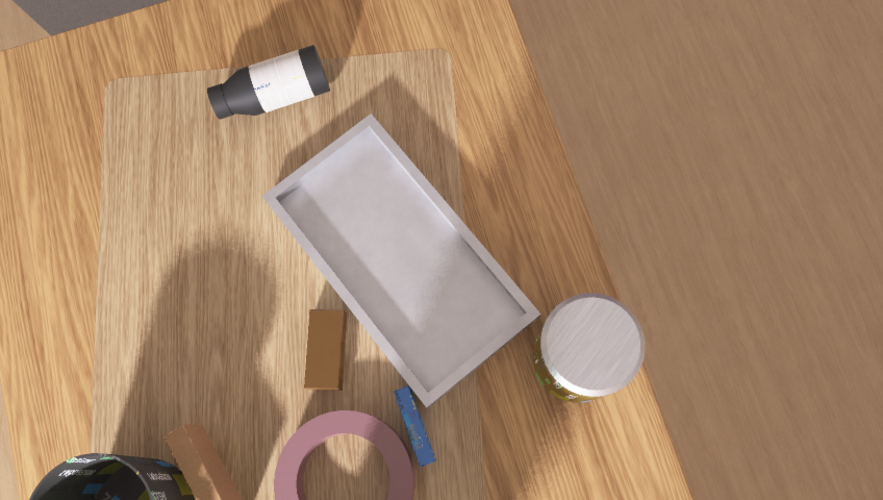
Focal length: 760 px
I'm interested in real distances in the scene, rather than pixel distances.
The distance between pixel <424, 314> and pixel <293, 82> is 237 mm.
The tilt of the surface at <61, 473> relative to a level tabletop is 86 deg.
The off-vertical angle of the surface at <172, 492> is 4 deg.
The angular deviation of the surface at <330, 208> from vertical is 90 deg.
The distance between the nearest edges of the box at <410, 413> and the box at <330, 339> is 46 mm.
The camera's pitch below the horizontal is 76 deg.
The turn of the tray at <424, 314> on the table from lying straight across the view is 51 deg.
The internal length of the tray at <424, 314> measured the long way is 218 mm.
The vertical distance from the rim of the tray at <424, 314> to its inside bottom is 14 mm.
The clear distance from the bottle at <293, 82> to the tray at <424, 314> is 45 mm.
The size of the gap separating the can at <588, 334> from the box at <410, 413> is 103 mm.
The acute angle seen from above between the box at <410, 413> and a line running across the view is 70 deg.
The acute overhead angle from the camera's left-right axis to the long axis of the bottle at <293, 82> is 18 deg.
